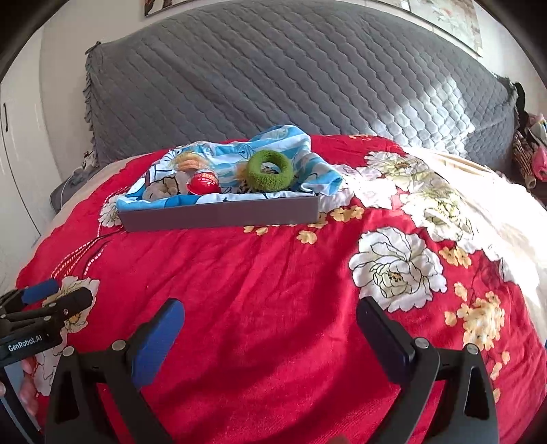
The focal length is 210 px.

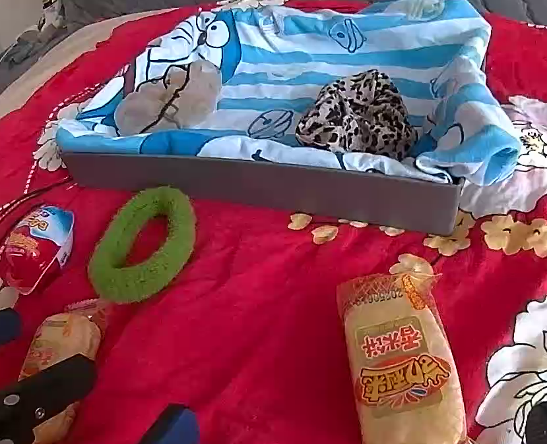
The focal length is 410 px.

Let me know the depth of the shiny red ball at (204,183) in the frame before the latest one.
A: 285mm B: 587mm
A
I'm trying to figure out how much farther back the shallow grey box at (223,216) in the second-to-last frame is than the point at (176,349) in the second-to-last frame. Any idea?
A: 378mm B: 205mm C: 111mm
C
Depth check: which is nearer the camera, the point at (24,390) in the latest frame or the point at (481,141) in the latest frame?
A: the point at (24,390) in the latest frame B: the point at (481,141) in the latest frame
A
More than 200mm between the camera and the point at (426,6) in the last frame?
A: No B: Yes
B
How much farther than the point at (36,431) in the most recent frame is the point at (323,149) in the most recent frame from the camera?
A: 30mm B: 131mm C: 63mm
C
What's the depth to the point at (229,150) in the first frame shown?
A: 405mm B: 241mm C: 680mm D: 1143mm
A
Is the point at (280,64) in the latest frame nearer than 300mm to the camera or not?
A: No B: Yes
A
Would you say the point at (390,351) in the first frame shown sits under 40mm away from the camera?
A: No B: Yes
A
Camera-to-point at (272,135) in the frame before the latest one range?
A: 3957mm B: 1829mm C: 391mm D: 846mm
C
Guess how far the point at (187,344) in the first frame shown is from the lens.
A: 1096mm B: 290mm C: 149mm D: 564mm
C
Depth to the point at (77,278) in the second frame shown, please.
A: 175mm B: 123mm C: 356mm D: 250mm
D
